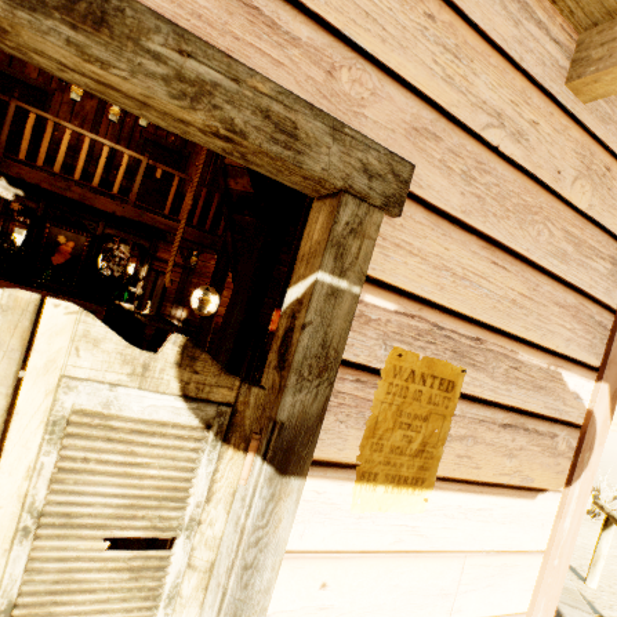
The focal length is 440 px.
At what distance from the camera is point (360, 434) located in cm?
129

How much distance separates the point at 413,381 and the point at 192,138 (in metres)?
0.92

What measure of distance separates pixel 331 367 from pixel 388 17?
93 cm

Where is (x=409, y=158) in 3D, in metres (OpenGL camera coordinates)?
(0.28, 0.42, -1.28)

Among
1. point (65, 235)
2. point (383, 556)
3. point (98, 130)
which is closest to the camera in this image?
point (383, 556)

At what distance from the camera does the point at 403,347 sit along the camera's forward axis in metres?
1.34

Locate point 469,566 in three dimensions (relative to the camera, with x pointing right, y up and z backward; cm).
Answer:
(61, -97, -160)

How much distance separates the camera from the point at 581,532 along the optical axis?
8141mm

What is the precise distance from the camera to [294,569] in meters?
1.22

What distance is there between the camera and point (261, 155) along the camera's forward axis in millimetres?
1077

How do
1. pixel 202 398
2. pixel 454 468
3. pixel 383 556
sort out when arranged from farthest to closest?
pixel 454 468
pixel 383 556
pixel 202 398

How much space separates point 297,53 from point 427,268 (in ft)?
2.21

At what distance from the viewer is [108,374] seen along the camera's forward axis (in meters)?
0.97

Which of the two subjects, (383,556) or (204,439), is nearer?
(204,439)

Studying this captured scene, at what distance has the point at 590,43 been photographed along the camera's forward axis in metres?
1.53

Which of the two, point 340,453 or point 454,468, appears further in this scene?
point 454,468

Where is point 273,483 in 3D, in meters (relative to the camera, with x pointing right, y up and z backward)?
(-0.09, -0.47, -1.14)

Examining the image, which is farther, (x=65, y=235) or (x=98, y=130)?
(x=98, y=130)

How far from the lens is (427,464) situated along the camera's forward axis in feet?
4.70

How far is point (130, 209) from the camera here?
9.14m

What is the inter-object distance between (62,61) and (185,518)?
3.40 feet

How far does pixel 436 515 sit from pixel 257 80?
1.42 meters

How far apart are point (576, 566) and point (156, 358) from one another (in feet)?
25.1
